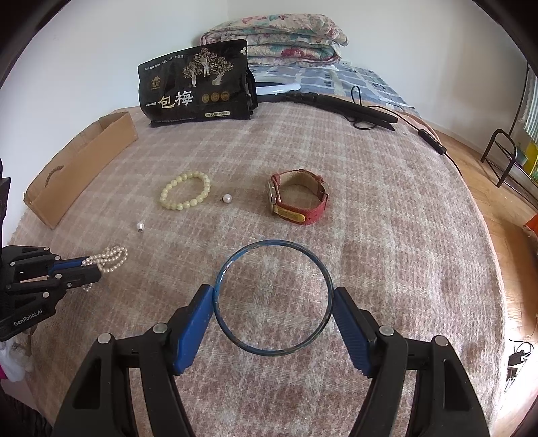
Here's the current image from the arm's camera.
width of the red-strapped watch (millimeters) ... 56
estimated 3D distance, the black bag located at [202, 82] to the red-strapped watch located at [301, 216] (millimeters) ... 309
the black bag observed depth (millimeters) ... 277
